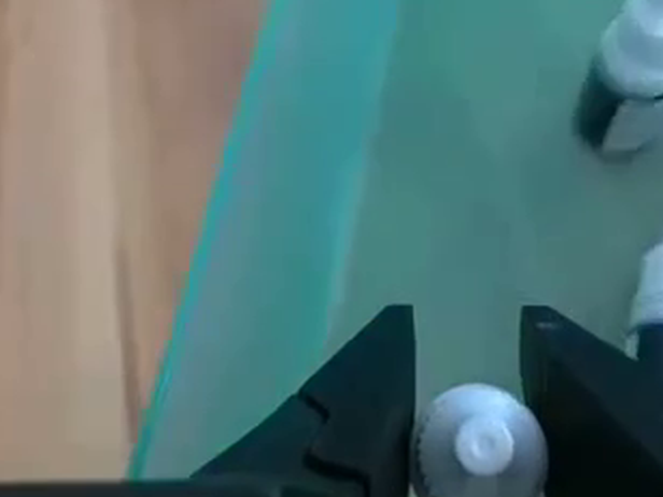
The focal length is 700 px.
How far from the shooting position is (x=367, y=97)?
17.5cm

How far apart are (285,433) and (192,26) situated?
14.9cm

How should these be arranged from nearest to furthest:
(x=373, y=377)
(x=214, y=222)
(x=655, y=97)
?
(x=373, y=377), (x=655, y=97), (x=214, y=222)

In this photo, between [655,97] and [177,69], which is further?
[177,69]

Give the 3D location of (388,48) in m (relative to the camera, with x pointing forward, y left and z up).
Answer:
(0.181, -0.015, 0.053)

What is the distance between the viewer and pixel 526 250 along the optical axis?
154 mm

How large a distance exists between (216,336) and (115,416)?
2.5cm

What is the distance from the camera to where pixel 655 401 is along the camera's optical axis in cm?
6.9

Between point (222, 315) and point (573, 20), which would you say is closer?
point (222, 315)

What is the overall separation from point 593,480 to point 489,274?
0.268 ft

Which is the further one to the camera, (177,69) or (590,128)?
(177,69)

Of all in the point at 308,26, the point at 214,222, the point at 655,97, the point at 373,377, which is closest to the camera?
the point at 373,377

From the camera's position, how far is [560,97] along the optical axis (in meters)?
0.169

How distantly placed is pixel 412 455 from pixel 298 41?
12.6 centimetres

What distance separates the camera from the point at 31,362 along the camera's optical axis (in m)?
0.156

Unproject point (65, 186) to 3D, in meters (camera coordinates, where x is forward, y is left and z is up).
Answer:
(0.173, 0.063, 0.015)

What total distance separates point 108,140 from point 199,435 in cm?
7.8

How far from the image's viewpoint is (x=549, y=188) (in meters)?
0.159

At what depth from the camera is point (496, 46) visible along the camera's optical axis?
177mm

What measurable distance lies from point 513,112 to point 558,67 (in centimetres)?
1.9

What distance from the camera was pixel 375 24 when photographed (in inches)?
7.25

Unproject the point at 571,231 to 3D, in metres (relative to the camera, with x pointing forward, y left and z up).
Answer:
(0.154, -0.055, 0.004)

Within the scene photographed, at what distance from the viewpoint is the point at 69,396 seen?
0.152 m
